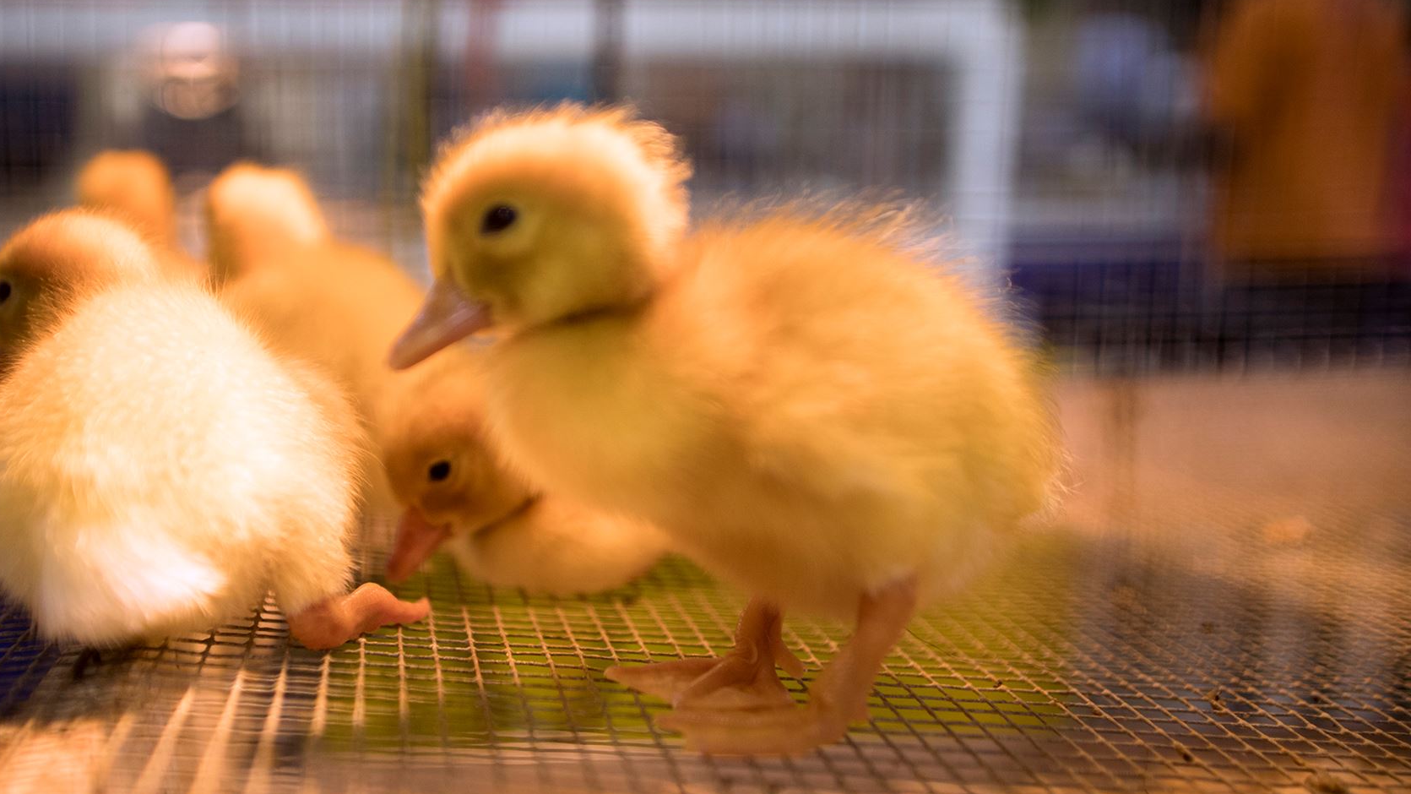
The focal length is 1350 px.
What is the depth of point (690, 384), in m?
0.203
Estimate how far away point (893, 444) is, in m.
0.204
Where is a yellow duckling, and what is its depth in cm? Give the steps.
Position in the image: (737, 395)
Edge pixels: (448, 147), (955, 583)
Size in pixels = sqrt((955 - 448)**2 + (583 - 147)**2) = 669 px
True size ~ 10.5 cm
Depth = focal length * true size / size in pixels = 1350 * 10.5 / 669 = 21.2 cm
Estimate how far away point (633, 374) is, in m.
0.205
